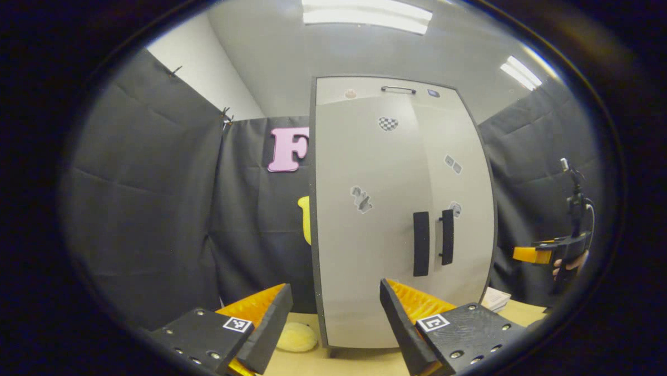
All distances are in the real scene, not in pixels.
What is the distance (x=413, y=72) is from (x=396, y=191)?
2391 millimetres

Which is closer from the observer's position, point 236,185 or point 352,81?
point 352,81

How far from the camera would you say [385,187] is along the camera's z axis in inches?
15.61

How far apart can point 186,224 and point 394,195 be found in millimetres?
873

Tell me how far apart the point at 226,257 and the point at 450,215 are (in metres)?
0.975

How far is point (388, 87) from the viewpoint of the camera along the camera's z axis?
0.457 meters

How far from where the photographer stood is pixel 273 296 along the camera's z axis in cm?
10.3

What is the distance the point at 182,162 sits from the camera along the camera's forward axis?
2.121 feet

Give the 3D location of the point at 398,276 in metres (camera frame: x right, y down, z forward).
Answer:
(0.156, 0.236, 0.353)

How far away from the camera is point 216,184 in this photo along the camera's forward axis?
86.3 cm

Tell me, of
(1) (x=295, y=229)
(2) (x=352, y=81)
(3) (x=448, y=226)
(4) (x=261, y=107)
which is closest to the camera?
(3) (x=448, y=226)

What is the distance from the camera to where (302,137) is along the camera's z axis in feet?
3.419

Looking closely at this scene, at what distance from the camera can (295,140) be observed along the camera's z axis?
40.77 inches

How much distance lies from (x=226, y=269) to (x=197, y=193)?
48.1 centimetres

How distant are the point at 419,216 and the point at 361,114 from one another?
1.063 ft

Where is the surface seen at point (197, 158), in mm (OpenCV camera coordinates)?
(-747, -195, 763)

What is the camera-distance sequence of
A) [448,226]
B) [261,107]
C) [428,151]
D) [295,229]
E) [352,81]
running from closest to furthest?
[448,226] → [428,151] → [352,81] → [295,229] → [261,107]

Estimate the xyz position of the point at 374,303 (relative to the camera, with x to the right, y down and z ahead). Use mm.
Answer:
(104, 323, 344)

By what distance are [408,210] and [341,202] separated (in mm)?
156

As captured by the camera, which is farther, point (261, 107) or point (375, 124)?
point (261, 107)

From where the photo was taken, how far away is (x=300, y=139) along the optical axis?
40.86 inches

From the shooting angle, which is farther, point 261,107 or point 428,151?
point 261,107

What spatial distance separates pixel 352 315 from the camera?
0.345m
